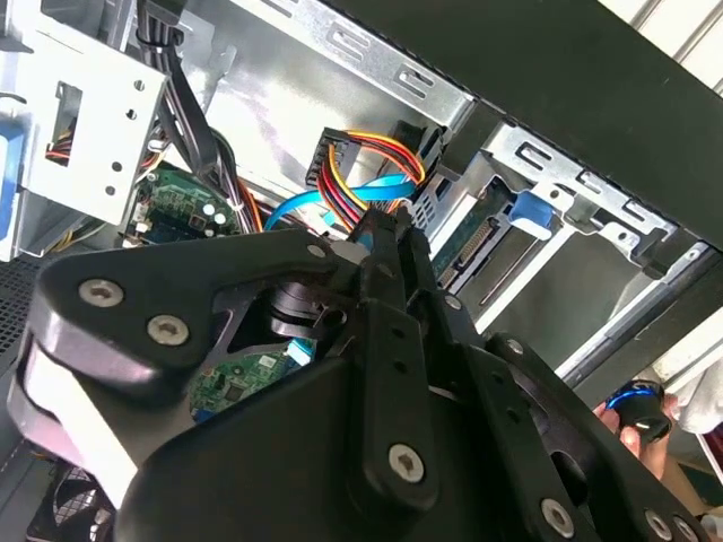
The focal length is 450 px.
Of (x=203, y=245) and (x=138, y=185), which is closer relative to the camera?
(x=203, y=245)

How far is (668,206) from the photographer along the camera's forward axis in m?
0.15

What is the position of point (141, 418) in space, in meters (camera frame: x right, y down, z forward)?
(-0.031, 0.022, 0.064)

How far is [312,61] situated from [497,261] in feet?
0.60

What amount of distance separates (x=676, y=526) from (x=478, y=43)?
0.389ft

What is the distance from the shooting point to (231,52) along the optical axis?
0.738ft

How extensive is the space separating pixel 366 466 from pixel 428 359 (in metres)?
0.06

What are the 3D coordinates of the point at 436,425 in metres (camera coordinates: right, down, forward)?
(0.014, 0.029, 0.082)

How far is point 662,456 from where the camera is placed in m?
0.44

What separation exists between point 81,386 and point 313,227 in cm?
21.3

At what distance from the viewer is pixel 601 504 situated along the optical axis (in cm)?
8.5

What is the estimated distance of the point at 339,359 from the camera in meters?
0.09

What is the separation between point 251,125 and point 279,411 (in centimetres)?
27.0

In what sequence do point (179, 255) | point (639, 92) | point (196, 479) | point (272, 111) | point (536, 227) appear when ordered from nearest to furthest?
point (196, 479) < point (179, 255) < point (639, 92) < point (536, 227) < point (272, 111)

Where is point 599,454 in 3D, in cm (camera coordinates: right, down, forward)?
(4.9, 3.8, 9.1)

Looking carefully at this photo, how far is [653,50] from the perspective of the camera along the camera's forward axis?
0.12m

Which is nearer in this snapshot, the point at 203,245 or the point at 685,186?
the point at 203,245

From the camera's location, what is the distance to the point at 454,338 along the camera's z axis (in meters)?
0.11

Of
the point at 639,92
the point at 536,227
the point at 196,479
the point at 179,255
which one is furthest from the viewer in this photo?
the point at 536,227

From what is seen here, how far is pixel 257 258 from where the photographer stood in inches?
3.81

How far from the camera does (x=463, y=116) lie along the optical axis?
0.14 meters

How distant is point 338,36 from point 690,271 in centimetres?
15.4

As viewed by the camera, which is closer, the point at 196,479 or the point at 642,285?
the point at 196,479
